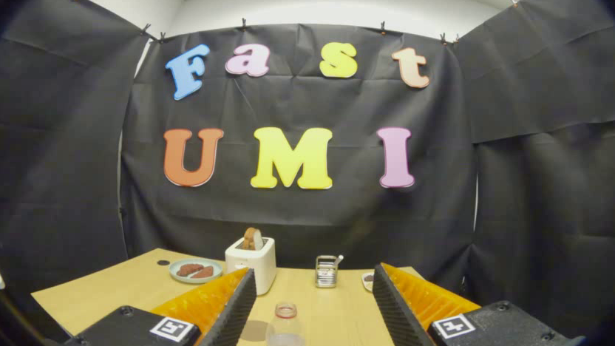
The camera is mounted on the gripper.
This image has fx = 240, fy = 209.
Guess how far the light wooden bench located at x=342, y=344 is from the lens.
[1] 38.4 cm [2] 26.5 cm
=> [1] 38.4 cm
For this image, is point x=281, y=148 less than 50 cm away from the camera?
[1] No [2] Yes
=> [1] No
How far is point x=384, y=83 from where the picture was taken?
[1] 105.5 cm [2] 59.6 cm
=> [1] 105.5 cm
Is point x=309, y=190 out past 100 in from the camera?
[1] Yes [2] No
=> [2] No
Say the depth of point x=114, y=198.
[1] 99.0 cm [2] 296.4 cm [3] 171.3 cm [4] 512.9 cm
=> [1] 99.0 cm
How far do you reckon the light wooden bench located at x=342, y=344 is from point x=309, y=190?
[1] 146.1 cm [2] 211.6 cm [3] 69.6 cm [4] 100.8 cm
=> [3] 69.6 cm
